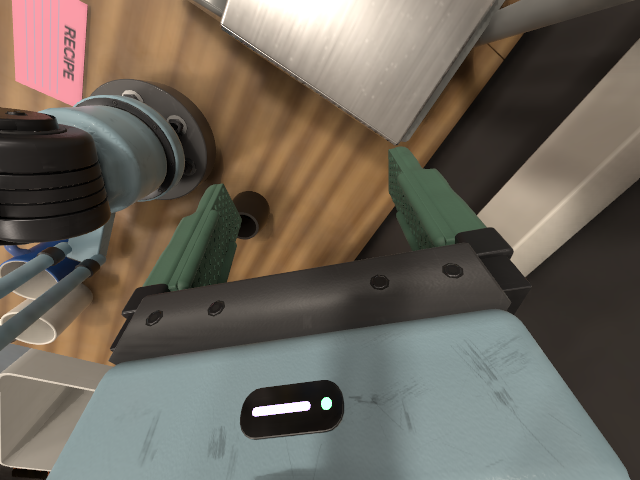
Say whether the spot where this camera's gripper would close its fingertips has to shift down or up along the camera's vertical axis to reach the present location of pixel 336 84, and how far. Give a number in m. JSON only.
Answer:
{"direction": "up", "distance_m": 0.140}

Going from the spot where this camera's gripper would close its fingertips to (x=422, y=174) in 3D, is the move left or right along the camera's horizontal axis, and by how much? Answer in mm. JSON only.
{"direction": "right", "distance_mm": 52}

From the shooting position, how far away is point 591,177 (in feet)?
0.60

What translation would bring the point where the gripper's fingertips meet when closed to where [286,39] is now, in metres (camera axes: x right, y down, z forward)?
(-0.027, -0.171, 0.102)

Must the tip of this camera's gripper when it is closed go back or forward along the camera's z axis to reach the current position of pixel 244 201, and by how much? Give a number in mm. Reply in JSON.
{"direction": "forward", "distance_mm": 247}

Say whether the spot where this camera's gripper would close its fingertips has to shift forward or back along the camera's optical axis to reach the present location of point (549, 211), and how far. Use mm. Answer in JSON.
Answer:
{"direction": "forward", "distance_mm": 47}

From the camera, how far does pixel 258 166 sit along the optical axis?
0.41 meters

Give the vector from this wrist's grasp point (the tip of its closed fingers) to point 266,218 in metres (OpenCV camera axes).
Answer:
(-0.084, -0.005, 0.270)

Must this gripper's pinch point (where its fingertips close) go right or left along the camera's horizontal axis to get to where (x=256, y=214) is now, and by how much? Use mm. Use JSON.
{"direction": "left", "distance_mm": 93}

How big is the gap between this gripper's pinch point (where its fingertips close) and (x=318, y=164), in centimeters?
28.5

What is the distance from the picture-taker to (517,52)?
1.178ft

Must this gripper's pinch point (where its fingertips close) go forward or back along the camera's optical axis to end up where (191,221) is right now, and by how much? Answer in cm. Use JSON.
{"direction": "back", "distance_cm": 3.2}

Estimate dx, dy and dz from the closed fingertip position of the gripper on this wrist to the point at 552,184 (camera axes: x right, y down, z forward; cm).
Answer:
(19.7, -1.4, 5.3)

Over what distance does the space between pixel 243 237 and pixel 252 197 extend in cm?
6.8

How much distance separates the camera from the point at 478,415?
0.04 m

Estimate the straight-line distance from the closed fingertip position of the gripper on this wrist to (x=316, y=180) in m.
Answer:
0.29

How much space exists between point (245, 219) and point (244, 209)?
72 mm

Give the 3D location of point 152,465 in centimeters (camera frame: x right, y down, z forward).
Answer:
(-2.9, 3.9, 4.3)

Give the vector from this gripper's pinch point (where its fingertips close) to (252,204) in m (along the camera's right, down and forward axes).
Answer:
(-0.101, -0.025, 0.247)

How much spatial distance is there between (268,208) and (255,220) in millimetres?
60
